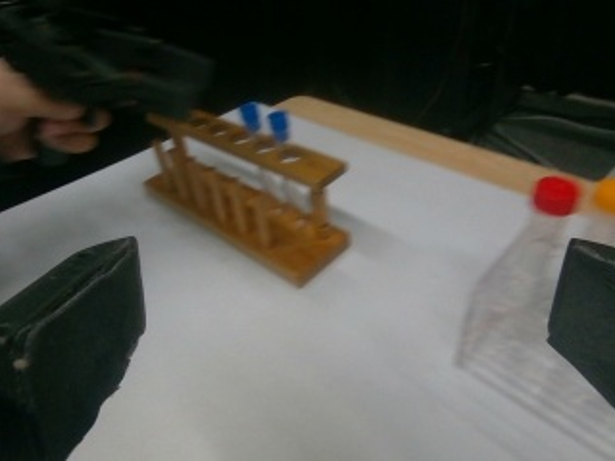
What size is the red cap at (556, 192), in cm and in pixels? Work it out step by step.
Physical size ≈ 1.9 cm
Endpoints: (551, 214), (560, 177)
Size in pixels = √((560 − 551)² + (214 − 177)²) = 38 px
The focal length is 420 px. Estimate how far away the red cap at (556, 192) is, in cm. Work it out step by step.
Depth = focal length × physical size / size in pixels = 420 × 1.9 / 38 = 21.0 cm
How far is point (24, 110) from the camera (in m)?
0.291
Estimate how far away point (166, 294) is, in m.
0.349
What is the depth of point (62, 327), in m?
0.063
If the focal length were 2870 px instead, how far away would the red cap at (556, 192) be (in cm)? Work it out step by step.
Depth = focal length × physical size / size in pixels = 2870 × 1.9 / 38 = 143.5 cm
